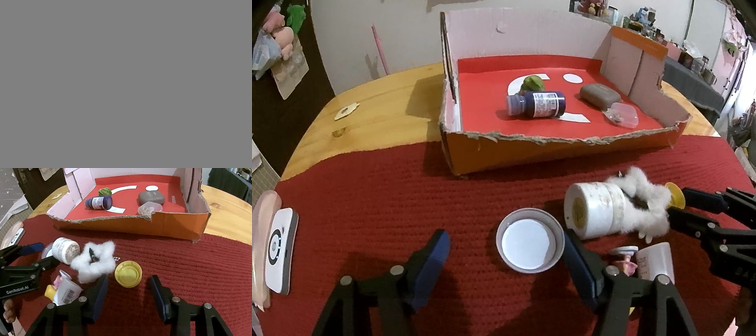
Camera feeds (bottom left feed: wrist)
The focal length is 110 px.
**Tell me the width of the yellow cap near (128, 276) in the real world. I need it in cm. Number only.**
3.1

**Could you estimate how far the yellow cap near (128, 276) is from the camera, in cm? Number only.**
12.2

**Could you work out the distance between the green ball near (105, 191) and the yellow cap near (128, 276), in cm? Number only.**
18.3

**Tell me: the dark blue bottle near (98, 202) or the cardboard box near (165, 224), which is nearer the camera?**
cardboard box

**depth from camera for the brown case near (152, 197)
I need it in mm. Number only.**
187

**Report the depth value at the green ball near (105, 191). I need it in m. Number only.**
0.209

